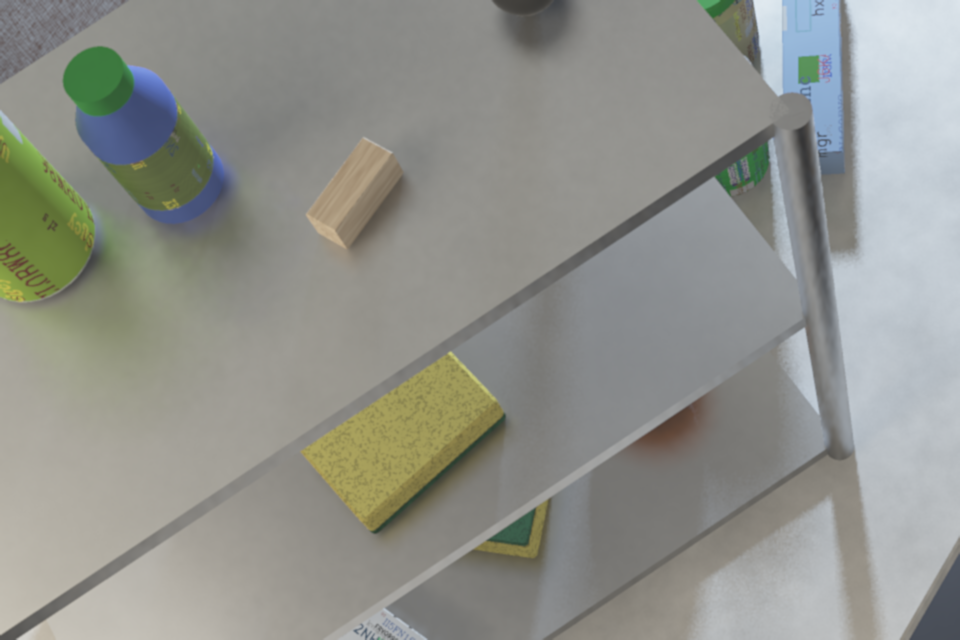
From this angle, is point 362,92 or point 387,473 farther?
point 387,473

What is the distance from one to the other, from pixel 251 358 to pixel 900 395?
1.952ft

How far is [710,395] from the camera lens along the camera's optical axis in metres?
1.329

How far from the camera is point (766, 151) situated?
1.382 metres

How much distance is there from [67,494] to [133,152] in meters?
0.168

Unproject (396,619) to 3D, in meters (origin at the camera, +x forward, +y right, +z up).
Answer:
(1.276, -0.059, -0.210)

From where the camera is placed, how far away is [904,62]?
1416mm

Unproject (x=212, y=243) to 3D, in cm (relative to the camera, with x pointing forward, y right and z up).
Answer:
(91.6, -13.4, 3.8)

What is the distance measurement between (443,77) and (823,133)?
52.3 centimetres

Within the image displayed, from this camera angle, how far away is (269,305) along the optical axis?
2.934 ft

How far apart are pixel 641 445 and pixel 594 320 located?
0.237 meters

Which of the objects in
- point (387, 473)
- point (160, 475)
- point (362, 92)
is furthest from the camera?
point (387, 473)

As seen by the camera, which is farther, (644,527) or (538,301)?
(644,527)

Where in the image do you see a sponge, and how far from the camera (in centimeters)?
(405,441), 108.0 centimeters

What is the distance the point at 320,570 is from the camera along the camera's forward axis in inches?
42.86

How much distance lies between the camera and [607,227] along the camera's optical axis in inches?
34.22

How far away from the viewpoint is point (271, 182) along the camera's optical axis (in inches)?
36.31

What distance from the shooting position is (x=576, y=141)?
2.925ft
